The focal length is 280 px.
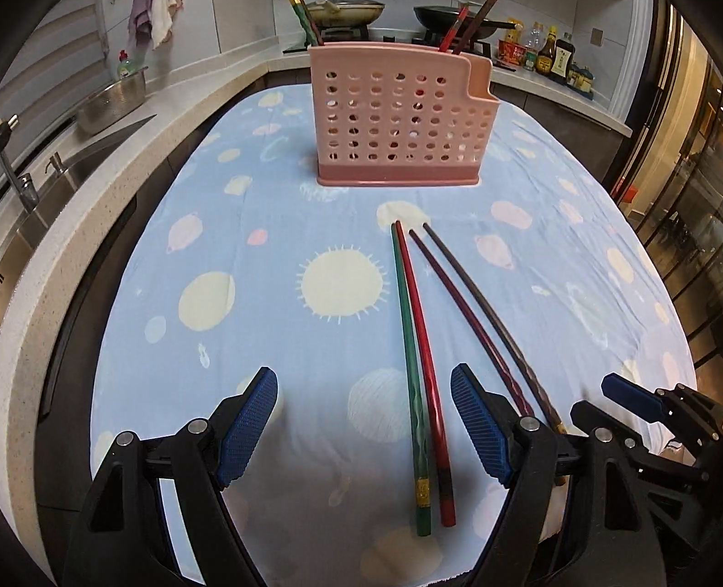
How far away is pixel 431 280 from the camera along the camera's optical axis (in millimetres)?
212

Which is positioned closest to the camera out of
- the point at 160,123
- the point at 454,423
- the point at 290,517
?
the point at 290,517

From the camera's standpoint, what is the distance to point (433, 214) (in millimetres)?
253

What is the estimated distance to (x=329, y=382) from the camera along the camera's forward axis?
0.551 ft

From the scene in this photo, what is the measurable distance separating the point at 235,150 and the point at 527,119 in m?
0.595

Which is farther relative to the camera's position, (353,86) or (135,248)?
(135,248)

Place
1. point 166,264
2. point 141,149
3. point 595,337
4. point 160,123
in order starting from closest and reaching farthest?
point 595,337 → point 166,264 → point 141,149 → point 160,123

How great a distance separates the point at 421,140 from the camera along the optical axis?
9.26 inches

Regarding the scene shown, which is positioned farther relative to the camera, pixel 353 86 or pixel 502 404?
pixel 353 86

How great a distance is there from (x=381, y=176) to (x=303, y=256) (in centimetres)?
12.0

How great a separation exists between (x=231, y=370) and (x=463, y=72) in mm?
299

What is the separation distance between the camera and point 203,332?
18.3cm

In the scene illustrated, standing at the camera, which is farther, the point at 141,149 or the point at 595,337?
the point at 141,149

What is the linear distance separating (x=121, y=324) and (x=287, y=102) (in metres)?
0.459

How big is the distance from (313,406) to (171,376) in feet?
0.356

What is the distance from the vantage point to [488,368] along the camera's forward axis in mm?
173

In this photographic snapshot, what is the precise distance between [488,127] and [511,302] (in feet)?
0.591

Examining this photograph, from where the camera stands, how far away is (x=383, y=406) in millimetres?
160

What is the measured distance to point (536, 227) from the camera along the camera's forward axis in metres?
0.252

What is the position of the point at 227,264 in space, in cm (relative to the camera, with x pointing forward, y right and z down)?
(21.6, -11.3, -2.4)

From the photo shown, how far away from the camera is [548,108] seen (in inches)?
24.11

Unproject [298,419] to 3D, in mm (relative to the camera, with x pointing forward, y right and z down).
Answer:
(154, -38, 76)

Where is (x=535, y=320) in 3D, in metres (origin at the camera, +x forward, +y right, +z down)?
(0.193, 0.138, 0.022)
